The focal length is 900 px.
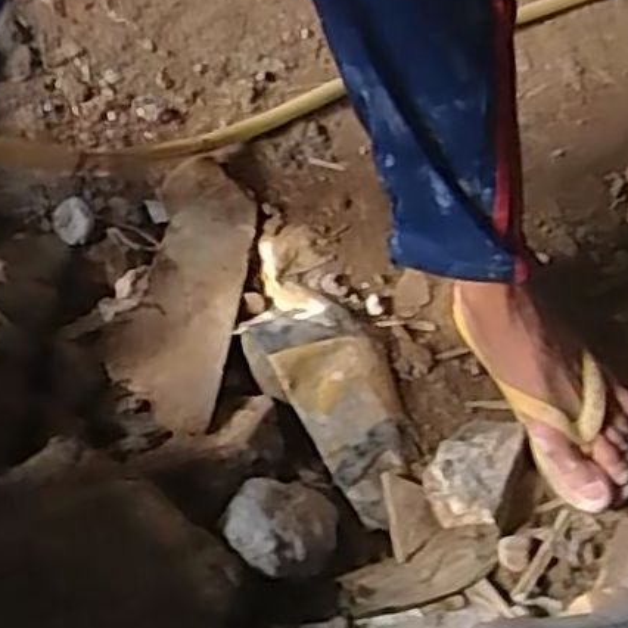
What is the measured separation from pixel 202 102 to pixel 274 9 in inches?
6.90

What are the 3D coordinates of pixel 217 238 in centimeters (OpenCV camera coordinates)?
(-9.8, -7.8, 92.0)

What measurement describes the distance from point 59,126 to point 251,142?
0.675ft

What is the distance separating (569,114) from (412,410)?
44.4cm

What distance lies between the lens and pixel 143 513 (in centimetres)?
66.0

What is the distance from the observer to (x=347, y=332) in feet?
2.80

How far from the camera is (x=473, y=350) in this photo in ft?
2.85

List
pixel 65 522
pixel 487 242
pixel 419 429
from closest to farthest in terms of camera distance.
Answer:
pixel 65 522 → pixel 487 242 → pixel 419 429

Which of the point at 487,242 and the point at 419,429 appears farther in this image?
the point at 419,429

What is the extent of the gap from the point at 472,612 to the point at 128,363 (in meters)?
0.36

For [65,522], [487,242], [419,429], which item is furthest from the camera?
[419,429]

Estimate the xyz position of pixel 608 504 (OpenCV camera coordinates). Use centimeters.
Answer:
(24.9, 16.1, 77.6)

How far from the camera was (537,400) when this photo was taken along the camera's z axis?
0.79 metres

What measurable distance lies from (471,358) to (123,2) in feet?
1.92

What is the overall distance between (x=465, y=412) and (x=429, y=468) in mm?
85

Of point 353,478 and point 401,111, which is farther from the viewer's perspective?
point 353,478

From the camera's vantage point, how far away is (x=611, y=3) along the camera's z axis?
1150 mm

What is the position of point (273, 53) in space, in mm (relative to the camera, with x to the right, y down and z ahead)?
(-48, -310, 1063)

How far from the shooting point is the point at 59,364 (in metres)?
0.82

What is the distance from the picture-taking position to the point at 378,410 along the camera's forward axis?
0.83 m

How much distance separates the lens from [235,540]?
0.69 m

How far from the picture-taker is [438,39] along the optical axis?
0.63 meters

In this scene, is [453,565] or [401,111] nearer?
[401,111]
